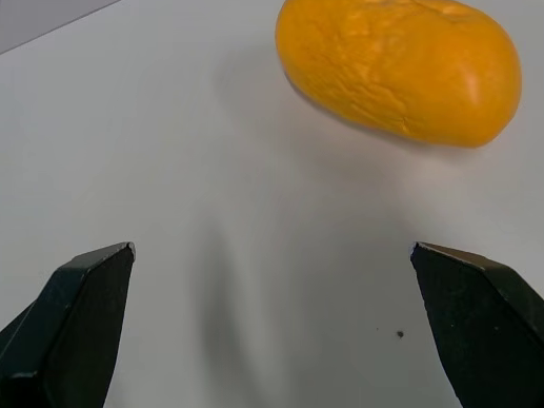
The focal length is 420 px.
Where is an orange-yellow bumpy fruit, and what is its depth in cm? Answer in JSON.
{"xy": [400, 60], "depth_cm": 14.2}
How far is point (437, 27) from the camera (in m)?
0.14
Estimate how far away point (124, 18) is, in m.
0.27
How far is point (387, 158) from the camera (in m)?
0.18
